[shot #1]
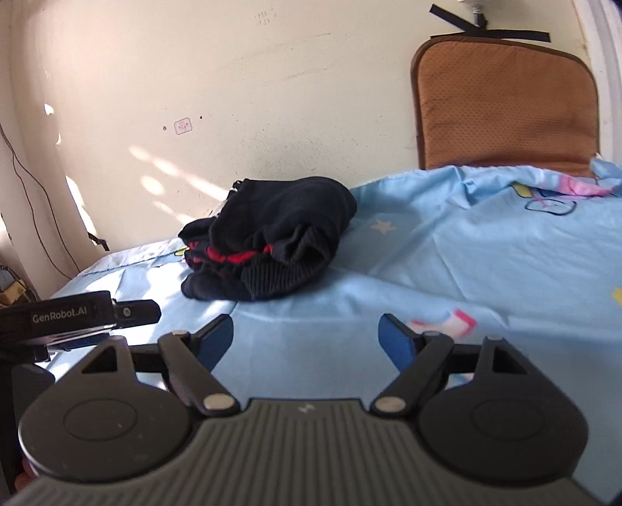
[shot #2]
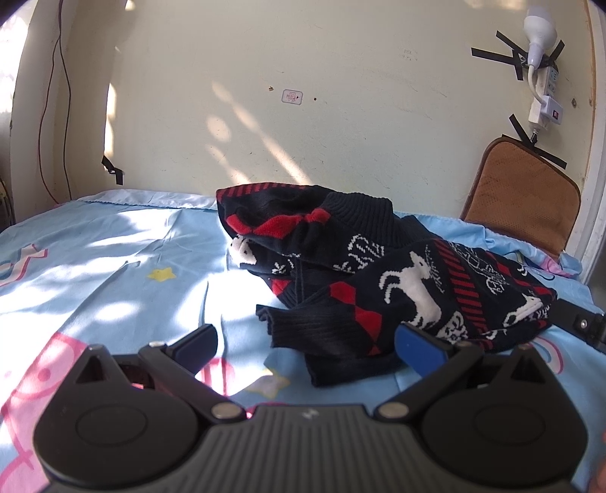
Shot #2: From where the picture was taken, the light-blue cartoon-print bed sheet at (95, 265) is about 22.8 cm away.
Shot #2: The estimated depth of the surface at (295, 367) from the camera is 17.5 cm.
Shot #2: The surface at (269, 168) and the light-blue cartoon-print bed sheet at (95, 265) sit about 32.7 cm from each other.
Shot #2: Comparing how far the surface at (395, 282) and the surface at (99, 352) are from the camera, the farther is the surface at (395, 282).
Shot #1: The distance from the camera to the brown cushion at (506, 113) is 30.2 cm.
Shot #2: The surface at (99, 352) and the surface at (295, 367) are 12.5 cm apart.
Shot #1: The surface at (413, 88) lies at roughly 32.6 cm from the camera.
